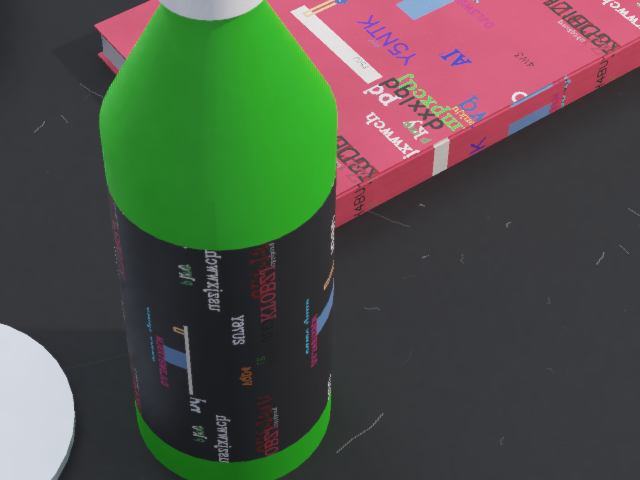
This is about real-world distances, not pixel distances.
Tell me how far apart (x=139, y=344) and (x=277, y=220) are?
79 millimetres

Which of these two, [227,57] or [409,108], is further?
[409,108]

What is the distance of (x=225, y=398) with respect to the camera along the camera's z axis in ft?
1.603

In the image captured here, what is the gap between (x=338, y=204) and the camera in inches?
23.36

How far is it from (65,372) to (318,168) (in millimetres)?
162

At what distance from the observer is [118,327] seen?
570 mm

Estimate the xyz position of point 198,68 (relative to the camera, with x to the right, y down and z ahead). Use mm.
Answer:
(-31, -44, 411)

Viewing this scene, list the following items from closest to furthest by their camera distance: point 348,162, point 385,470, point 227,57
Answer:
point 227,57 → point 385,470 → point 348,162

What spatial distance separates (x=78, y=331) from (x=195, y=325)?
4.56 inches

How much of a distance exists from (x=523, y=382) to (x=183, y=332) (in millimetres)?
142

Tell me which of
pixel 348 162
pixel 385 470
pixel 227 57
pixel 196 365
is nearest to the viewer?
pixel 227 57

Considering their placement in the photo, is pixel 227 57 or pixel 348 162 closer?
pixel 227 57

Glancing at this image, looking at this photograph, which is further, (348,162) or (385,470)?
(348,162)

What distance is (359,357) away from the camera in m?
0.562

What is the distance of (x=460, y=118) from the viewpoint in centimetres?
61.8

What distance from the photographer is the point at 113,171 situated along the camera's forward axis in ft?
1.436

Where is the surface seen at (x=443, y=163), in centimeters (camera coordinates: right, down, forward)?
(4.7, -2.9, 61.9)

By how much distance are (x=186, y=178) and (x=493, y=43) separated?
0.839 feet

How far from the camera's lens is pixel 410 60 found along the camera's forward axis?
64.0cm

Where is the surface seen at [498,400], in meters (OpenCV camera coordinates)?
(0.061, 0.055, 0.550)

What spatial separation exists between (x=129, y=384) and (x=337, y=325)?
7.6 cm

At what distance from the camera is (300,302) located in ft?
1.539

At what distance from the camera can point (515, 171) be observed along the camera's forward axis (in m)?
0.622
